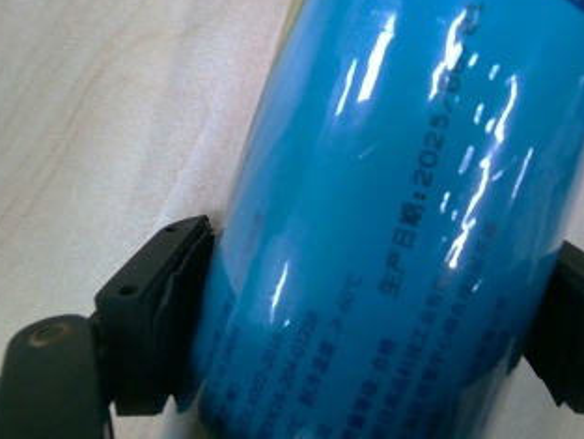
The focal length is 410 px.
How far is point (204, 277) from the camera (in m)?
0.08
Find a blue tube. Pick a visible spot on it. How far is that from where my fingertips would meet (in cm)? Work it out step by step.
Where the fingertips would meet: at (344, 242), depth ≈ 11.4 cm
Blue tube: at (390, 238), depth ≈ 5.7 cm
Forward = object depth - fingertip depth = 5.7 - 11.4 = -5.7 cm
Right of the fingertips ≈ 0.2 cm
Down from the fingertips ≈ -0.4 cm
Straight-line distance = √(forward² + right² + down²) = √((-5.7)² + 0.2² + (-0.4)²) = 5.7 cm
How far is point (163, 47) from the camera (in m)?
0.10
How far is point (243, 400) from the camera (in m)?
0.06
